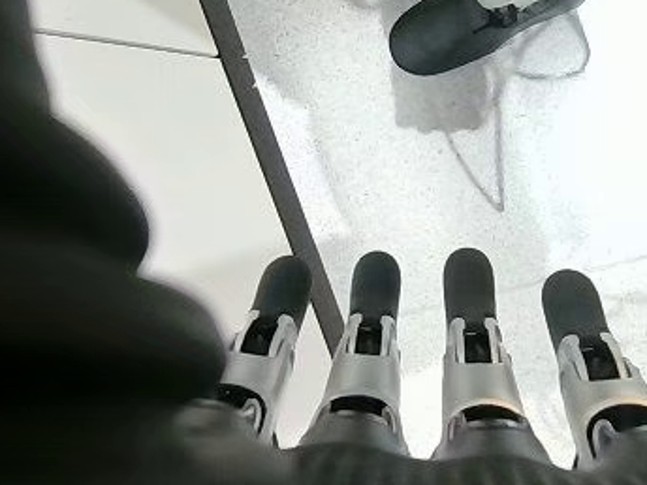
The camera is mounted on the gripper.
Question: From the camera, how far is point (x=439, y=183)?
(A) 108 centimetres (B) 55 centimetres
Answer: B

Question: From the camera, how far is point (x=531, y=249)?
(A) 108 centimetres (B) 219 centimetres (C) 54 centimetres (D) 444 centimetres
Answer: C

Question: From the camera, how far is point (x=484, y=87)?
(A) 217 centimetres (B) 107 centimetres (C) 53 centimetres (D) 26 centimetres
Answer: C

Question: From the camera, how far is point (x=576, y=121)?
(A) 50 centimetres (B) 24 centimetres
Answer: A

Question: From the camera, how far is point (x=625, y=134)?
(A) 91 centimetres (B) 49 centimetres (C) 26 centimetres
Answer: B

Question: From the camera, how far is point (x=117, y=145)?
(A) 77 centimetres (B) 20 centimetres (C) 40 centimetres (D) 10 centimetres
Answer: C

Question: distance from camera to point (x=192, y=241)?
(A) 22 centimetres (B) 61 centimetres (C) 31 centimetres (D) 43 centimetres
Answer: D

